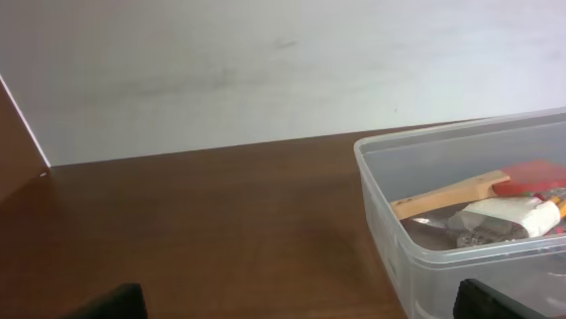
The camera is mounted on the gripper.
Query: Is the fingertip distance to the container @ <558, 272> shorter than 40cm?
Result: Yes.
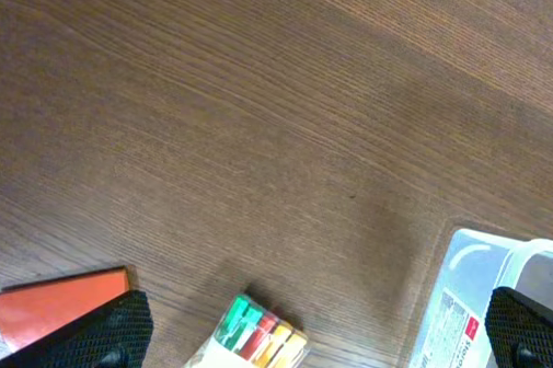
Query: Is the fingertip distance to the white label @ <450, 336> shorter than 10cm?
Result: No.
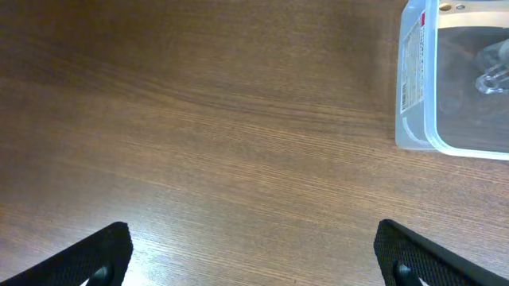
Query: Is the fingertip distance to the container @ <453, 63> shorter than 40cm?
Result: Yes.
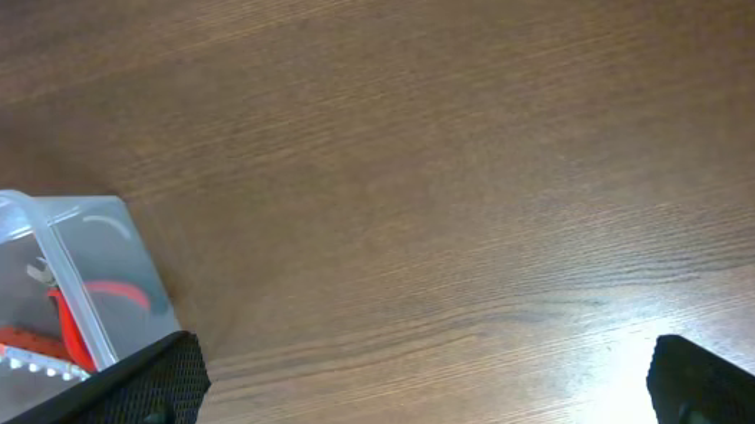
Query: Is the fingertip distance to the container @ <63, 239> shorter than 10cm?
Result: No.
